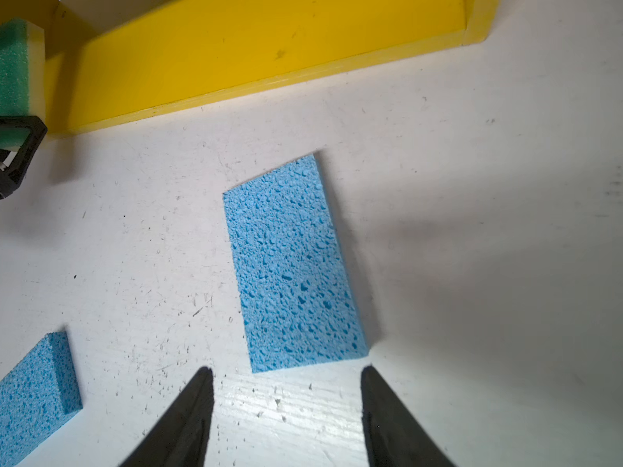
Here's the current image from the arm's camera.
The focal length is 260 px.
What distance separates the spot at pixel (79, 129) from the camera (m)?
roughly 0.28 meters
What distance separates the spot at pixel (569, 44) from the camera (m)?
roughly 0.15 meters
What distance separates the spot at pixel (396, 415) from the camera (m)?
roughly 0.07 meters
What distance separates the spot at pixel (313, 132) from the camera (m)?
roughly 0.19 meters
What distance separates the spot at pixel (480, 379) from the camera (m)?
roughly 0.14 meters
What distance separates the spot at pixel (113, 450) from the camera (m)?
roughly 0.21 meters
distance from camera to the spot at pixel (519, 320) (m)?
roughly 0.14 meters
